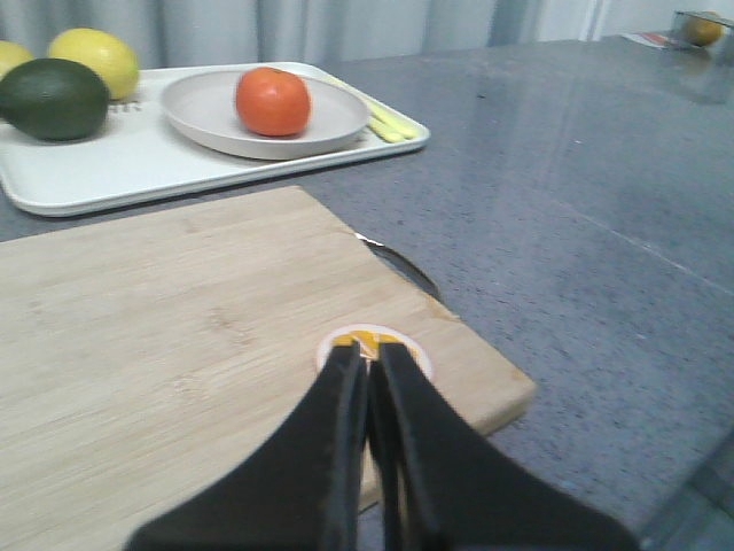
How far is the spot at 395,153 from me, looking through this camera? About 0.552 m
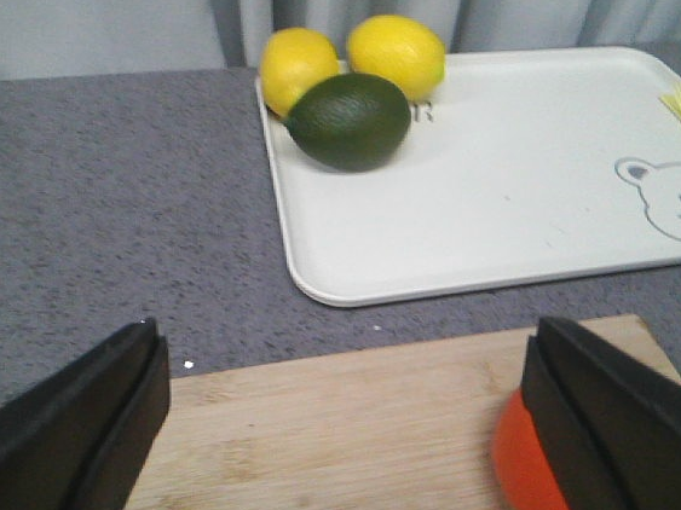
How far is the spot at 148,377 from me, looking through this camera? About 0.101 m
